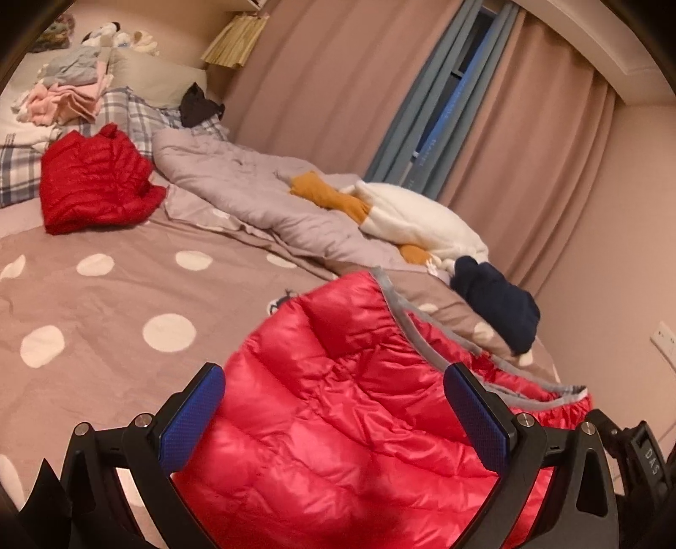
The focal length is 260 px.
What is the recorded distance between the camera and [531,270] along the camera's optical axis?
3.836 ft

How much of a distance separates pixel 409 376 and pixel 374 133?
1.25 meters

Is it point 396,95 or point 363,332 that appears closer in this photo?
point 363,332

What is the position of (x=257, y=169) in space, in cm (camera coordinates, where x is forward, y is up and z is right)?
(87.6, 45.2, -29.9)

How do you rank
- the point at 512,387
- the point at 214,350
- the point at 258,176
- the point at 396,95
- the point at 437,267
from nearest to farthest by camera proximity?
the point at 512,387, the point at 214,350, the point at 437,267, the point at 258,176, the point at 396,95

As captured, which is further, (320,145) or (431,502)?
(320,145)

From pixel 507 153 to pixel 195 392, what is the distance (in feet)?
4.71

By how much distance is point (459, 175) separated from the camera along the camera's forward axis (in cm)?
105.5

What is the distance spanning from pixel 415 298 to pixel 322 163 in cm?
98.2

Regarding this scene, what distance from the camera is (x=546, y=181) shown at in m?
0.94

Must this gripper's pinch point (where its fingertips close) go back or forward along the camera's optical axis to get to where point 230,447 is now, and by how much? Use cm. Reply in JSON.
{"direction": "back", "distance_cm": 2.4}

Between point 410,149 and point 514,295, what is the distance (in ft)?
2.84

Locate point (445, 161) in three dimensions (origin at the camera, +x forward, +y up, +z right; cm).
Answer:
(104.6, 60.6, 51.2)

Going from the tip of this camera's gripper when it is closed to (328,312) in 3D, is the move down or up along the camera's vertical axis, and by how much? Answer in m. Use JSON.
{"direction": "up", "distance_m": 0.022}

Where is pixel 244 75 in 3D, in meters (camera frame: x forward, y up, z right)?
(1.018, 1.198, -0.520)

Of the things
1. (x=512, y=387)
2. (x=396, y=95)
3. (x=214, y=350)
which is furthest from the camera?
(x=396, y=95)

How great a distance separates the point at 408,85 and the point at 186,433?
4.631ft

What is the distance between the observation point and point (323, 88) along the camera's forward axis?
1.03 metres

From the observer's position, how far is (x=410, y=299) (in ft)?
1.70

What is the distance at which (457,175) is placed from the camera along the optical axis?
1.06m

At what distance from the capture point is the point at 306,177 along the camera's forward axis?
0.78 m

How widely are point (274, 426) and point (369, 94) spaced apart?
1372 mm

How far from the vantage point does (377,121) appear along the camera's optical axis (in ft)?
3.48

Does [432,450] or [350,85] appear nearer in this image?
[432,450]

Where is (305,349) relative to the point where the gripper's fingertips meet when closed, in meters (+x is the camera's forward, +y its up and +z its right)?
(0.011, 0.002, -0.017)

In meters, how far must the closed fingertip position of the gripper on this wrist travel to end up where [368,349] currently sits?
0.03

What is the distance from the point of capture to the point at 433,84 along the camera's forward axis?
0.91 m
